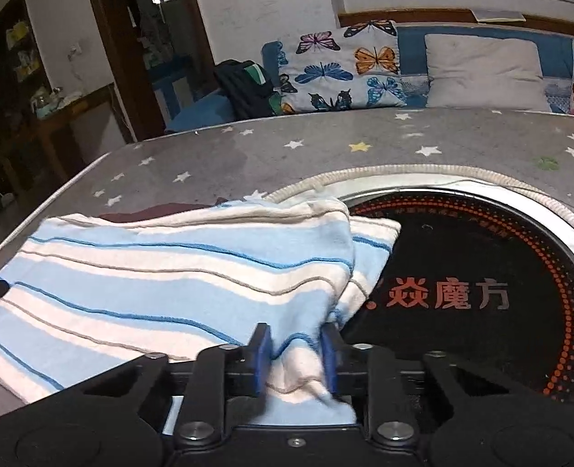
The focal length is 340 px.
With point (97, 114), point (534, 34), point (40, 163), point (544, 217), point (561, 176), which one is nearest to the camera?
point (544, 217)

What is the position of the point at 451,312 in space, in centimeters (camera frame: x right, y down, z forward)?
(9.0, 4.3, 16.8)

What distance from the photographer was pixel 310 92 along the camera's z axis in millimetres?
1510

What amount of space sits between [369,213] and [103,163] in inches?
21.36

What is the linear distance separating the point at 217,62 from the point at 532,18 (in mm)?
1981

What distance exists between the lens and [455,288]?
18.0 centimetres

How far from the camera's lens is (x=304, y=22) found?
168.2 centimetres

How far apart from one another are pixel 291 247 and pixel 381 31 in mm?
1593

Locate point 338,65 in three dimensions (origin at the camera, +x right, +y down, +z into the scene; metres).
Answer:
(0.239, -0.803, 1.477)

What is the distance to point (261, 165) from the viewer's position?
1.207 ft

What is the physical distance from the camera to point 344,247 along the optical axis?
8.14 inches

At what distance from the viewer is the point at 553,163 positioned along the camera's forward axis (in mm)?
256

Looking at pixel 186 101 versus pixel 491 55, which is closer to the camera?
pixel 491 55

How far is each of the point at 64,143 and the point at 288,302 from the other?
327.7 centimetres

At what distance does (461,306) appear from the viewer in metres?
0.17

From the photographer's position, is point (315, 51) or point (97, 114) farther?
point (97, 114)

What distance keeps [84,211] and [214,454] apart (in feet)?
1.44

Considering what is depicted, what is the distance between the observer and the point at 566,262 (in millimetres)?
167

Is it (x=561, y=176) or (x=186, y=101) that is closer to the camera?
(x=561, y=176)

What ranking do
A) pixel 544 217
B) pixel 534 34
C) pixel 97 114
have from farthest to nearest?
pixel 97 114 → pixel 534 34 → pixel 544 217

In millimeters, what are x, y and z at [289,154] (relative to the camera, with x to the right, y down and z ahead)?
(2, -88, 376)

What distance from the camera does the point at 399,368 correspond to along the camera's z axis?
0.08 metres

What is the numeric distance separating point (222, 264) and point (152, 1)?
437.2cm
